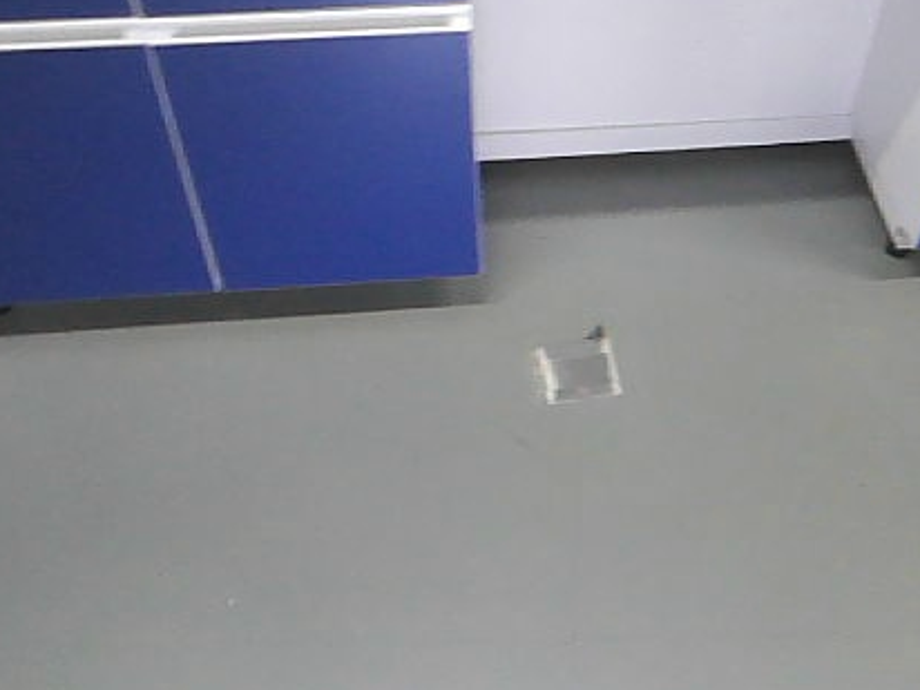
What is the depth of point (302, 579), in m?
1.46
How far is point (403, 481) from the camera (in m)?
1.56
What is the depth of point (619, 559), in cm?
147.2
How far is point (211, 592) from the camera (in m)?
1.46
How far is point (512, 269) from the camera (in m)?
1.80
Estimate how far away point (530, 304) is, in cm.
178.2
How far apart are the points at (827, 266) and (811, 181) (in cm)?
20.7
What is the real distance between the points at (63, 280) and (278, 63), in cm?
53.0
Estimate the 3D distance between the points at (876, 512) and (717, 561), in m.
0.24
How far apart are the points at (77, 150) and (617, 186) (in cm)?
90.2
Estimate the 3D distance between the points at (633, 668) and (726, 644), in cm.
12.6
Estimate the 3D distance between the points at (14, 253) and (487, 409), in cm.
72.2
